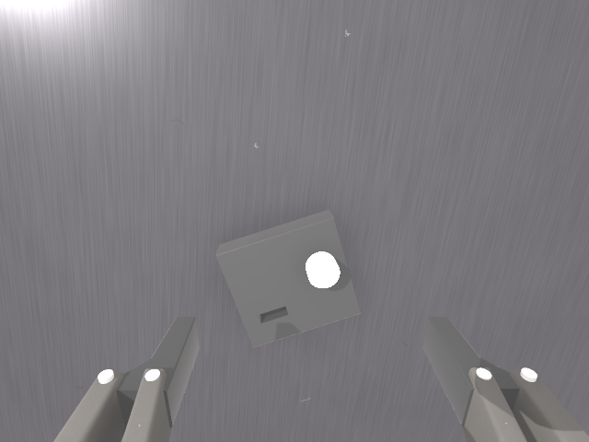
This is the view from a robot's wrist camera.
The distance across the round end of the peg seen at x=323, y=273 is 2 centimeters.
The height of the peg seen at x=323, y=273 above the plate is 1 centimeter.
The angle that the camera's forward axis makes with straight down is 17 deg.
